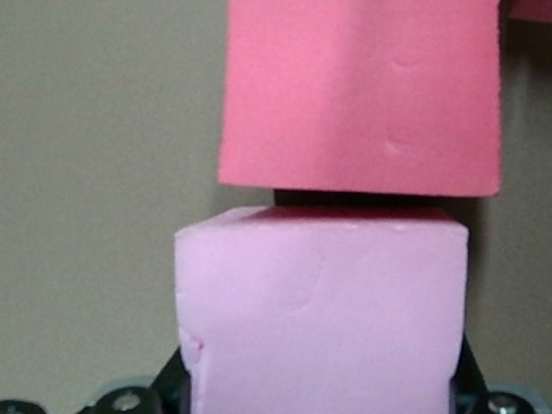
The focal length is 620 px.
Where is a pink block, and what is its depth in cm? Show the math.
Location: (365, 76)
Opposite edges: (229, 48), (496, 59)
Size in the image = sqrt((496 - 229)^2 + (59 - 48)^2) = 267 px
True size: about 5.6 cm
Depth = focal length * true size / size in the image = 620 * 5.6 / 267 = 13.0 cm
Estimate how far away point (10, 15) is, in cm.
19.3
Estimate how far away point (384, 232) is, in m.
0.121
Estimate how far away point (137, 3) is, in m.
0.192
